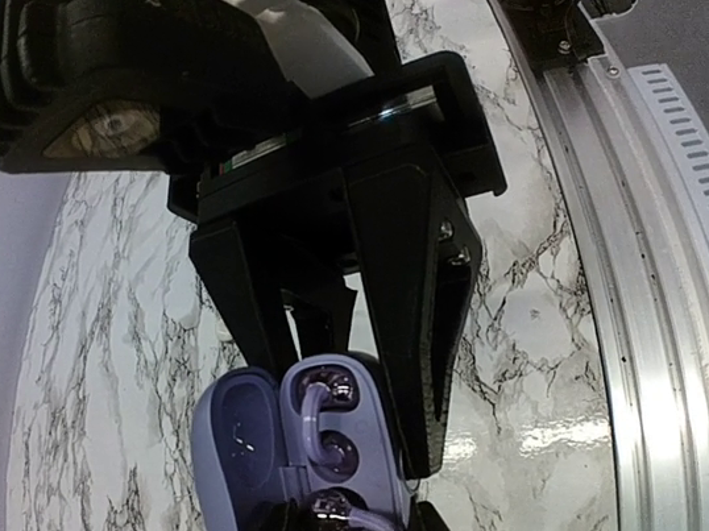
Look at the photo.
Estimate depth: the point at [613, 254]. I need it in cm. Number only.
25.0

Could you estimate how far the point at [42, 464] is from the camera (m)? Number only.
0.412

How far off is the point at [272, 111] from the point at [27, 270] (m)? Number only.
0.731

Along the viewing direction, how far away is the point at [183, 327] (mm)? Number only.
382

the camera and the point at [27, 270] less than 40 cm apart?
nope

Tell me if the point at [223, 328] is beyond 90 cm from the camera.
nope

